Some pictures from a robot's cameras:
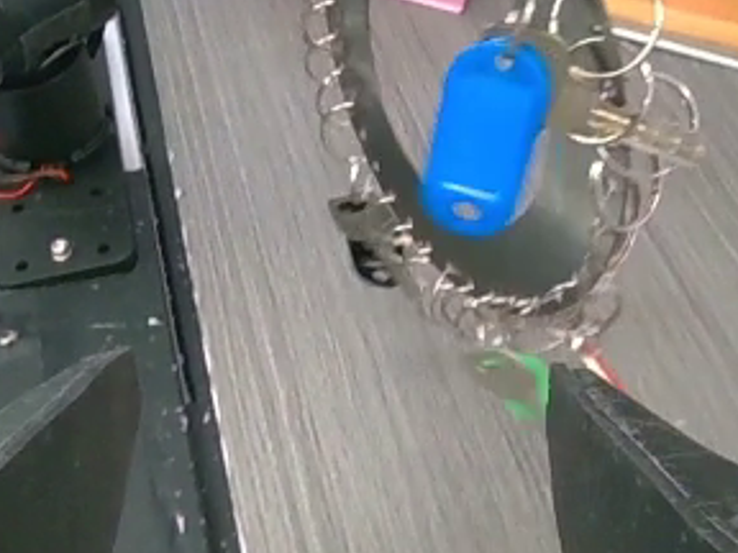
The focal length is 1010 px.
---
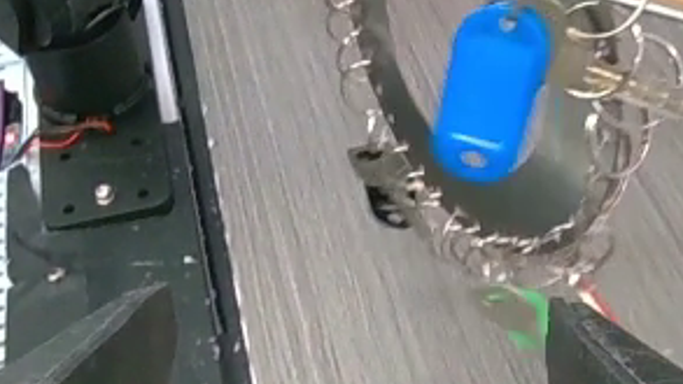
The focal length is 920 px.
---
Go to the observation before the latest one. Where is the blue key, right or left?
right
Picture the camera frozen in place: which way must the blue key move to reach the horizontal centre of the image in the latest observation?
left
